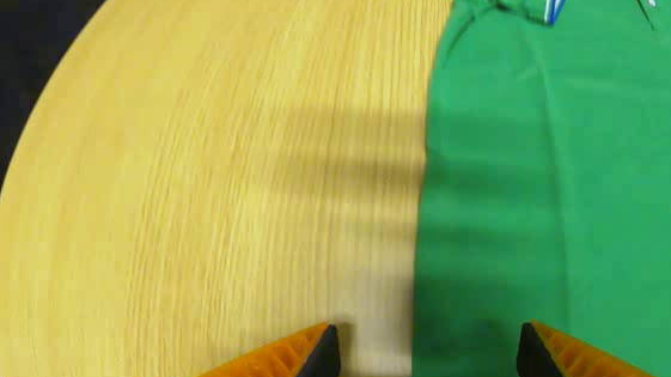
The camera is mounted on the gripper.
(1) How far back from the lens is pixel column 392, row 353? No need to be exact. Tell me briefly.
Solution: Measured from the camera, pixel column 392, row 353 is 0.16 m away.
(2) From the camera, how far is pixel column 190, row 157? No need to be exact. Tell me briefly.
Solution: Pixel column 190, row 157 has a depth from the camera of 0.22 m.
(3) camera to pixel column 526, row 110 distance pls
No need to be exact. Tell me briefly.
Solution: The distance from the camera to pixel column 526, row 110 is 0.19 m.
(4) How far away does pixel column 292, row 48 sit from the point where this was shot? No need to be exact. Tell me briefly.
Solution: In camera coordinates, pixel column 292, row 48 has a depth of 0.25 m.
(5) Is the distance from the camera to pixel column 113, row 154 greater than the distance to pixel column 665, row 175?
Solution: Yes.
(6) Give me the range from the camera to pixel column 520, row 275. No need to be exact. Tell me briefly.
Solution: Pixel column 520, row 275 sits 0.16 m from the camera.
